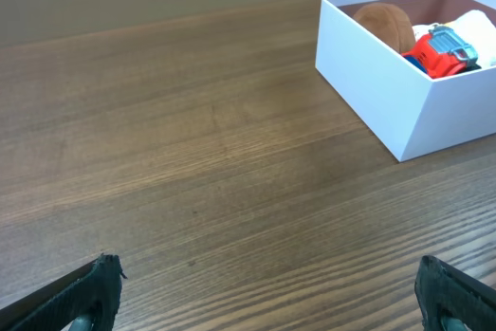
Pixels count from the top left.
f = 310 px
Q: left or right for the brown plush at 384,19
A: Right.
Q: How far past the fingertips, in the pointing direction, is the brown plush at 384,19, in millimeters?
A: 283 millimetres.
Q: Per the end effector's camera, does it need to go up or down to point at the brown plush at 384,19?
A: Up.
